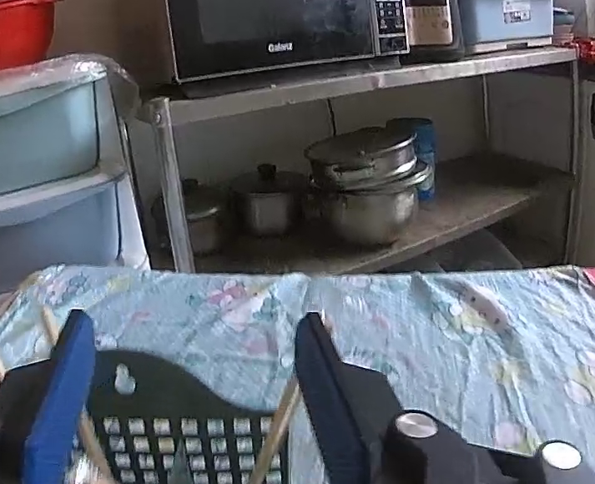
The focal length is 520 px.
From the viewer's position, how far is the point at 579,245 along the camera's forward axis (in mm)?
1412

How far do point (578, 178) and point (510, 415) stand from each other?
1.186m

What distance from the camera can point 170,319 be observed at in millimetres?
577

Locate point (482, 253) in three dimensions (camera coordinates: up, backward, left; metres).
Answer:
(-0.035, -1.252, -0.476)

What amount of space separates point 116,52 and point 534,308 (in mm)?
917

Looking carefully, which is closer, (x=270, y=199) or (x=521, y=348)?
(x=521, y=348)

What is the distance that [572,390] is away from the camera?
40.2 cm

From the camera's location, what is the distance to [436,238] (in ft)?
3.522

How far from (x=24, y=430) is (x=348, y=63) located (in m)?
0.887

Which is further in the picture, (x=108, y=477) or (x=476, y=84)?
(x=476, y=84)

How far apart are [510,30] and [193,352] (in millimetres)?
1098

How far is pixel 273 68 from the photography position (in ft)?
2.615

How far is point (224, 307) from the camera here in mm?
589

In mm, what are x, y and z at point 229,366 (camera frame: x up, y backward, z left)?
(-122, -488, 63)

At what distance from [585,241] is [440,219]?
2.000 ft

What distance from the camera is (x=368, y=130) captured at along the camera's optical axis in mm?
1148

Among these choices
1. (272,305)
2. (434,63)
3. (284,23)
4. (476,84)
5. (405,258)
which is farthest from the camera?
(476,84)

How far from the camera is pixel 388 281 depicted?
621mm

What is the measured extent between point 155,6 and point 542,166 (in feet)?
4.010

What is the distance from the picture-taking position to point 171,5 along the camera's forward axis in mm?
680

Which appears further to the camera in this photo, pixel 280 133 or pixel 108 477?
pixel 280 133

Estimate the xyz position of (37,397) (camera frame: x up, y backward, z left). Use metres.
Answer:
(-0.030, -0.082, 0.046)

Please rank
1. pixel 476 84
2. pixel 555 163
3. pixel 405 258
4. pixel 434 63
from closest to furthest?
pixel 434 63
pixel 405 258
pixel 555 163
pixel 476 84
